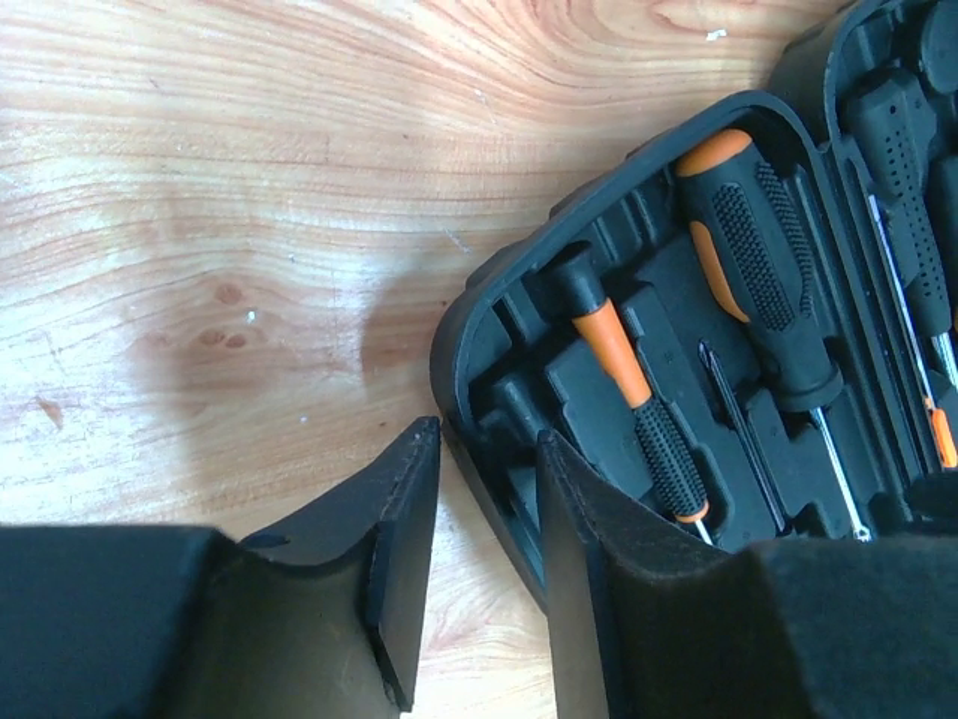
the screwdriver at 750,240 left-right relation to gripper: Right.
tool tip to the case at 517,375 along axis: 0.5 in.
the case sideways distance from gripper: 0.3 in right.
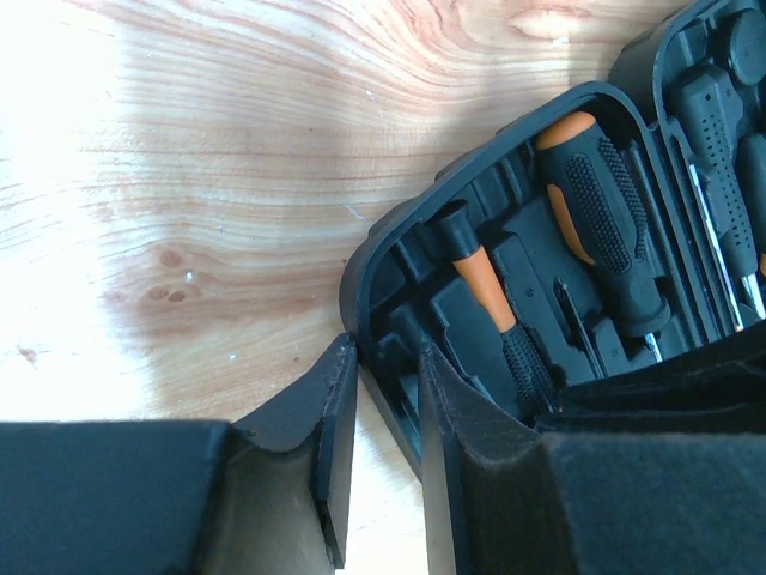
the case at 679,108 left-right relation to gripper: Right.
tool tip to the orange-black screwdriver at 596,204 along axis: 2.1 in.
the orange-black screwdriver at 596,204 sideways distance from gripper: 2.9 in right.
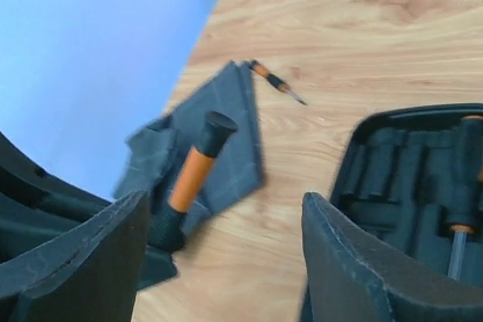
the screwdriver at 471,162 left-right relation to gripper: Right.
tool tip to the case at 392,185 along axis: 6.0 in.
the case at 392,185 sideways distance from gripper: 5.5 in right.
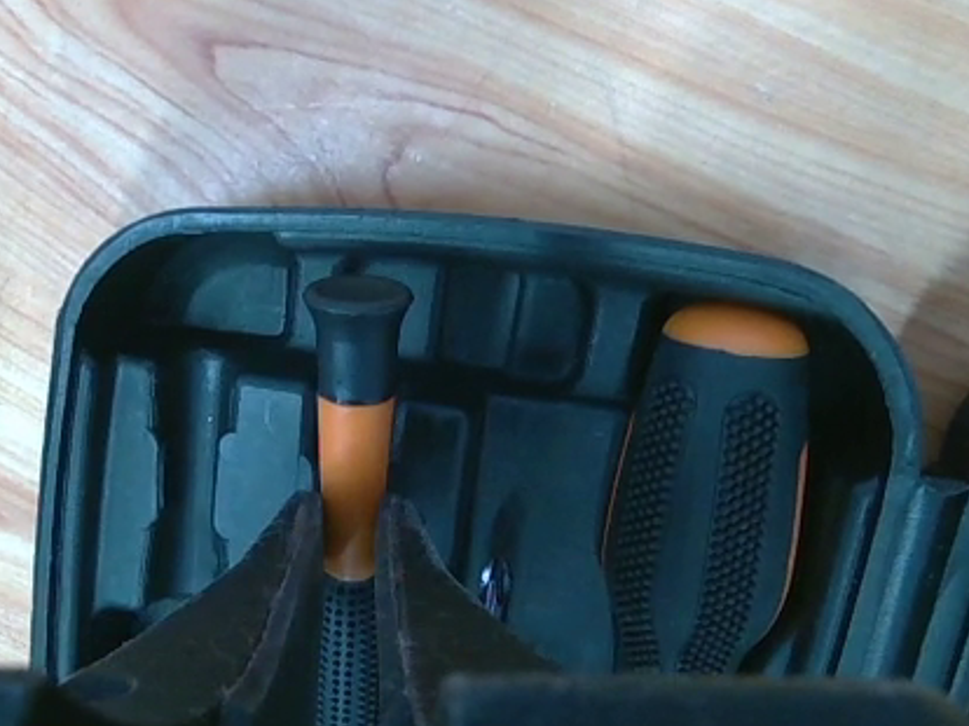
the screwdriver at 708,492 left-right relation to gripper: Right.
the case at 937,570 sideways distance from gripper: 3.6 in right.
